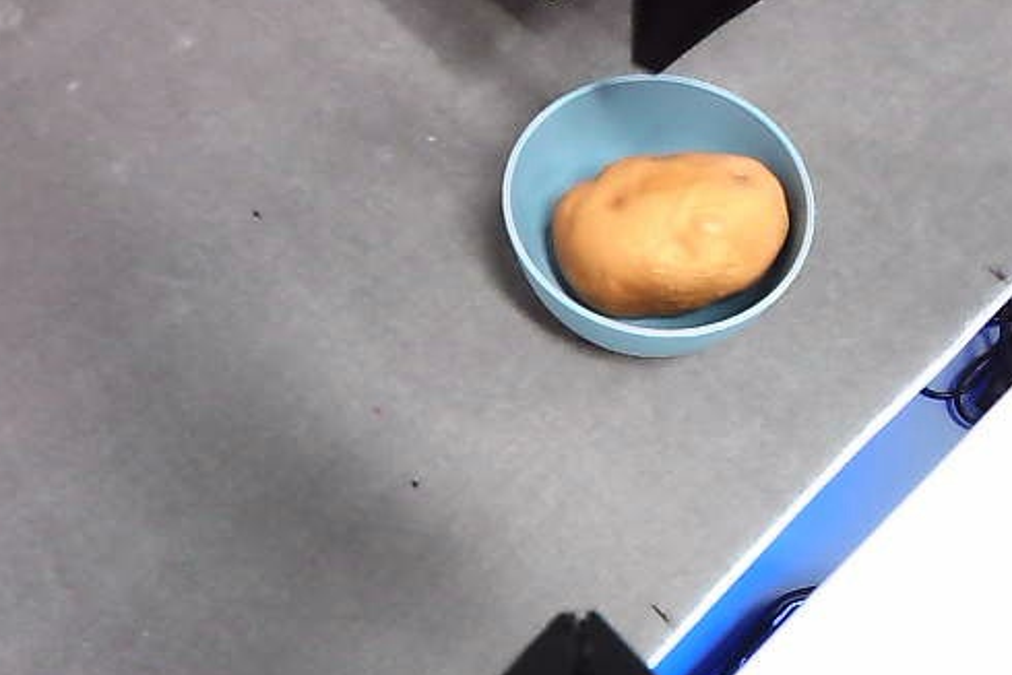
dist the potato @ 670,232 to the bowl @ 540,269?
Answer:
roughly 6.0 cm
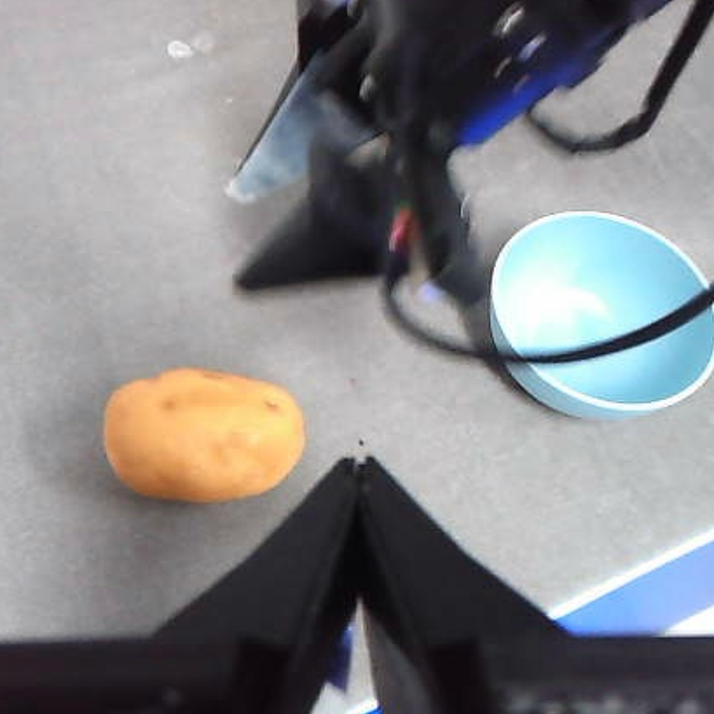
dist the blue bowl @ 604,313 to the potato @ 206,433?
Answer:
roughly 24.4 cm
